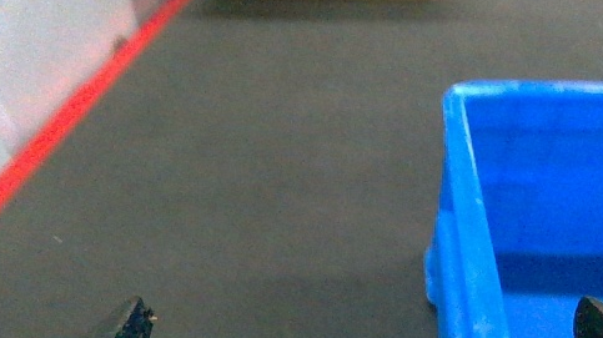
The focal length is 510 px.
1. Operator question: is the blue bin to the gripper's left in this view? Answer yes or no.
no
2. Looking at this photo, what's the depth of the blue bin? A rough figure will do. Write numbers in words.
thirty-six centimetres
